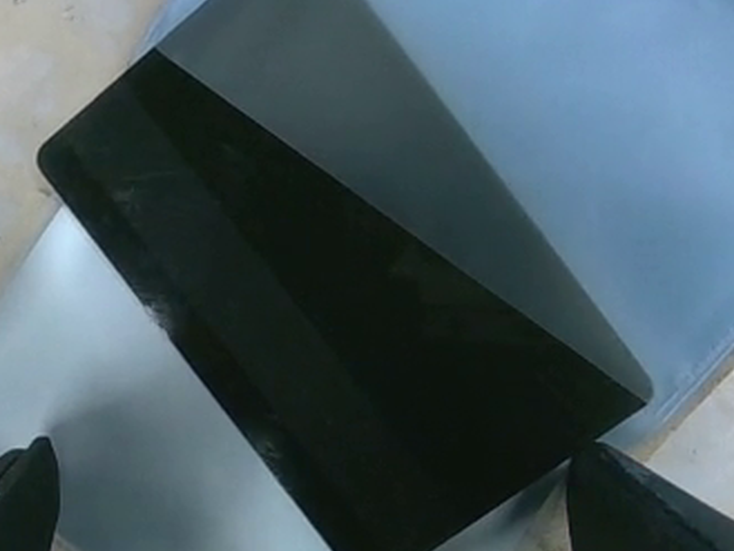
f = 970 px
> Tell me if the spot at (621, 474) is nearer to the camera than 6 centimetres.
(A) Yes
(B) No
B
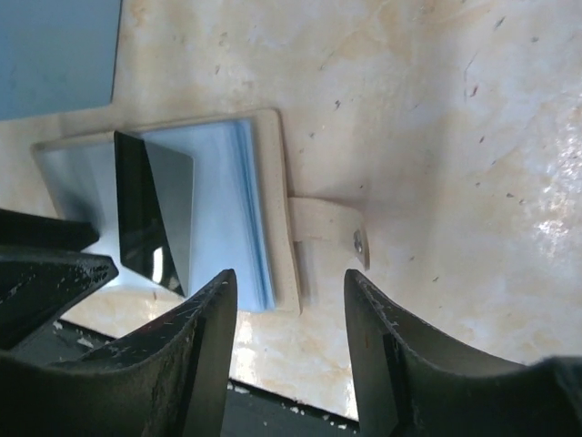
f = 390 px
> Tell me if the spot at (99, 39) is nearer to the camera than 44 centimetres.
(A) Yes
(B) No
A
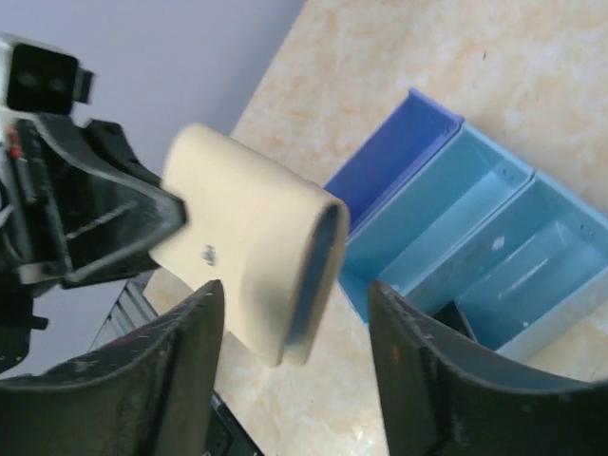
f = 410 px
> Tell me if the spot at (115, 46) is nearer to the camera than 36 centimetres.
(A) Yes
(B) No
B
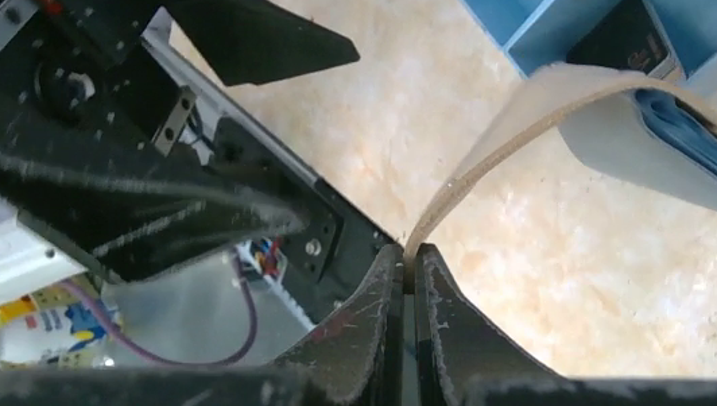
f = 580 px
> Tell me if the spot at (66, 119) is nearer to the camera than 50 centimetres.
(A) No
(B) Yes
B
